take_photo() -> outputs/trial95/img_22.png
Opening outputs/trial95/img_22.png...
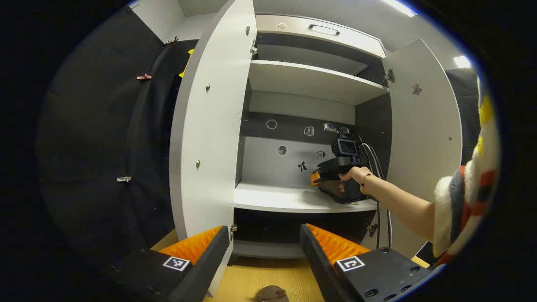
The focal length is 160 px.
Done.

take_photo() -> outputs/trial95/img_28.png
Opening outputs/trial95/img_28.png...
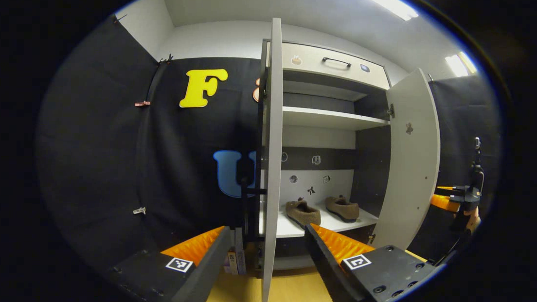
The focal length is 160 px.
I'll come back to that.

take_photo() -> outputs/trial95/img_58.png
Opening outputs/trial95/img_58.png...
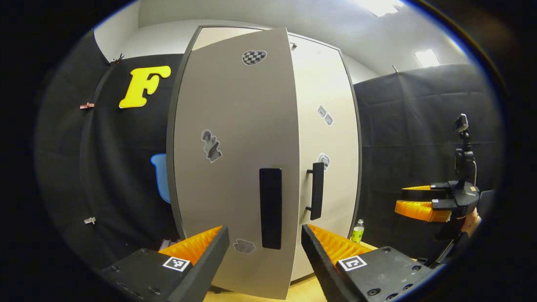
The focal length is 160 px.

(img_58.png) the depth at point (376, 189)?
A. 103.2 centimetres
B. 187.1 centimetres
A
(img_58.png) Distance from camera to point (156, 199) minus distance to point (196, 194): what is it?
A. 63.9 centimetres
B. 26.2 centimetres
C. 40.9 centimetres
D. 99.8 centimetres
C
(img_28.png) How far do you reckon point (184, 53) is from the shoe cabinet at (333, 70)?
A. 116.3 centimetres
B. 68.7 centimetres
A
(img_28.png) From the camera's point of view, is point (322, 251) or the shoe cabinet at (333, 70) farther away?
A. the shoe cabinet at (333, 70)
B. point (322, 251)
A
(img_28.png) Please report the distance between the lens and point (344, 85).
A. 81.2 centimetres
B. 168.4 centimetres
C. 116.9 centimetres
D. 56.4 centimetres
D
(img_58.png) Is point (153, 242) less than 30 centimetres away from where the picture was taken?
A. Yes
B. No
B
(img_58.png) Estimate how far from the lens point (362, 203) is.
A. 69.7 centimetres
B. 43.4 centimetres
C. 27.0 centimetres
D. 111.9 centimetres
D
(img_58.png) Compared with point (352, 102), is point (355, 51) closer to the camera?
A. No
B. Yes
A
